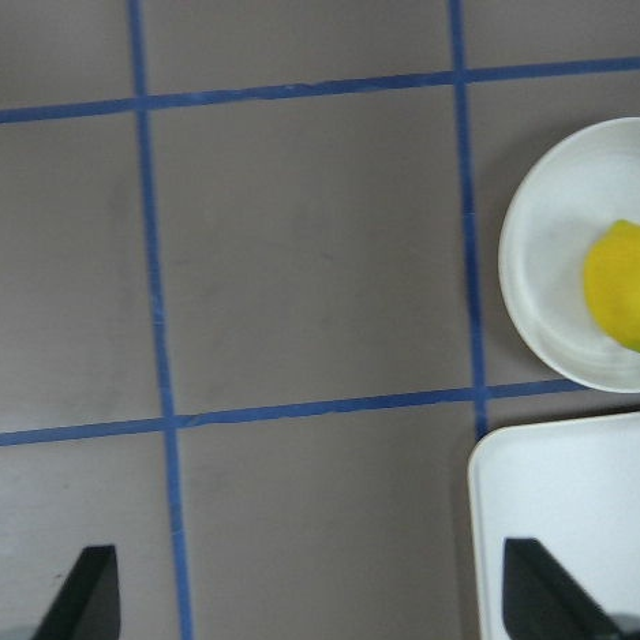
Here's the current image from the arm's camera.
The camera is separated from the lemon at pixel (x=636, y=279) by 16.9 inches.
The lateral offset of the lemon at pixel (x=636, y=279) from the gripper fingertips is 9.6 inches right.
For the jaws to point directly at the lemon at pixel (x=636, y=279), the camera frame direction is up.
